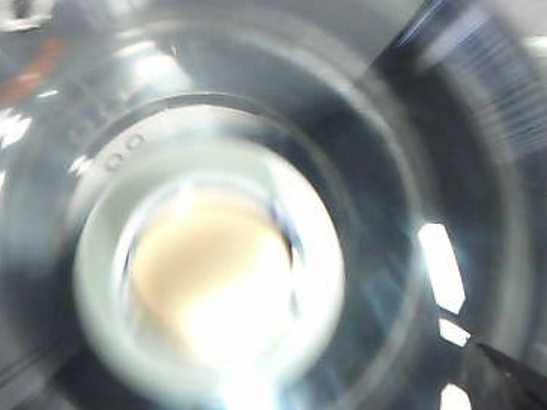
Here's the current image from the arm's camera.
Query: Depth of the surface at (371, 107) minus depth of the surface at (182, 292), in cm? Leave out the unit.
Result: 14.6
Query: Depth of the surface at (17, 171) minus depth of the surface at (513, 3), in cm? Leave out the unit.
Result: -10.3
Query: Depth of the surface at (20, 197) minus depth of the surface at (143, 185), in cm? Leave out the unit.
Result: 11.5
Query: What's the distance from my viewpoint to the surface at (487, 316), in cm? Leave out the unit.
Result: 24.9
